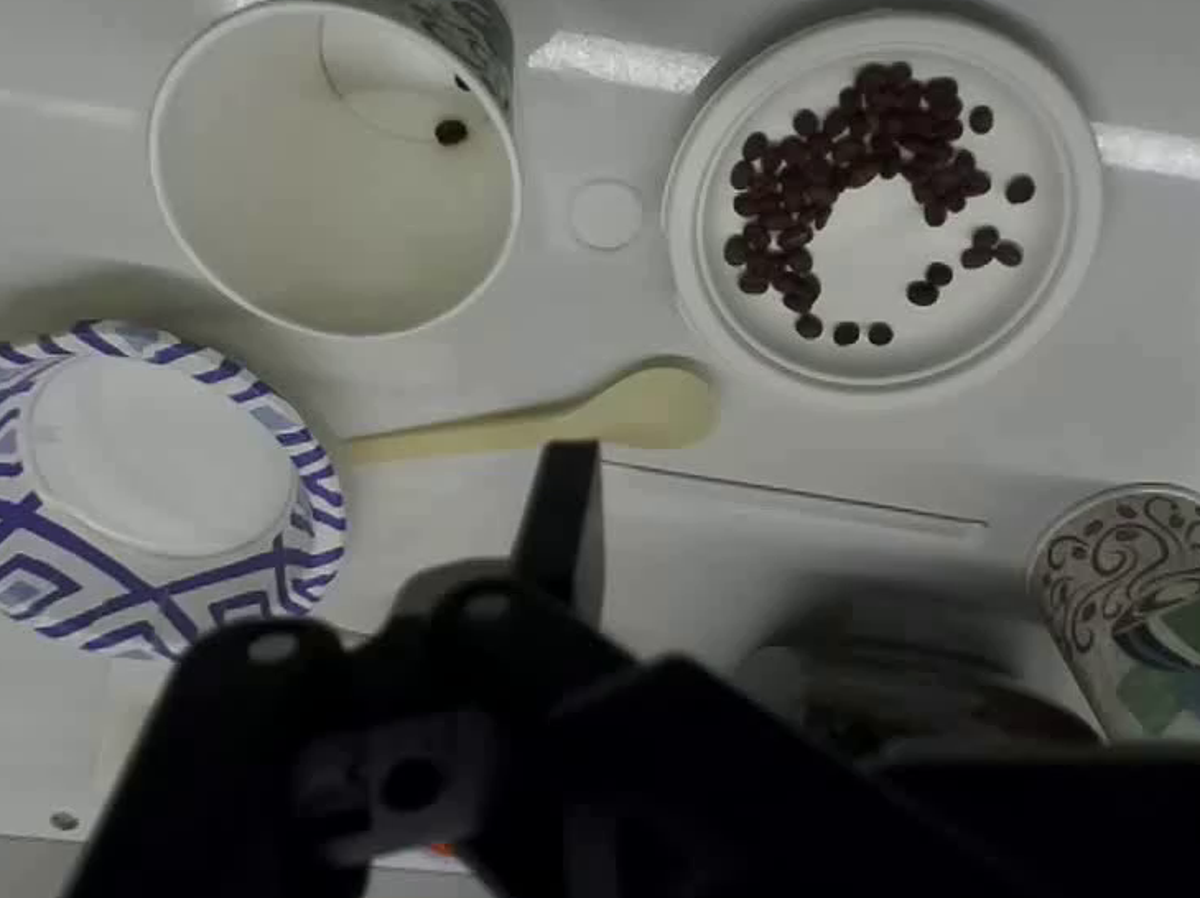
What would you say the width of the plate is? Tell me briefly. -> The real width of the plate is roughly 15.1 cm.
